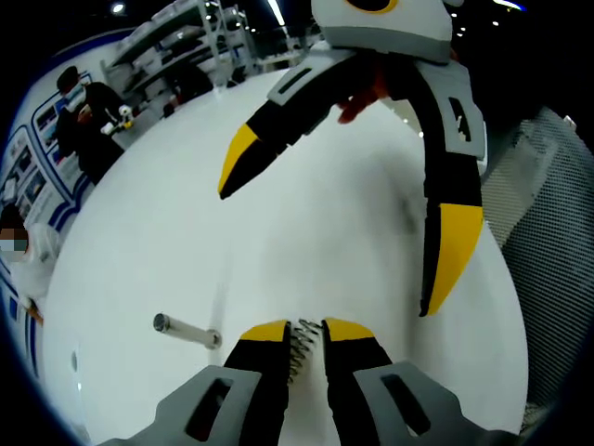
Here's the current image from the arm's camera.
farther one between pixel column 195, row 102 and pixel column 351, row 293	pixel column 195, row 102
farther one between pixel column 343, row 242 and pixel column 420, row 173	pixel column 420, row 173
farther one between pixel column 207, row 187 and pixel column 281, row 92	pixel column 207, row 187
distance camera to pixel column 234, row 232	0.184 m
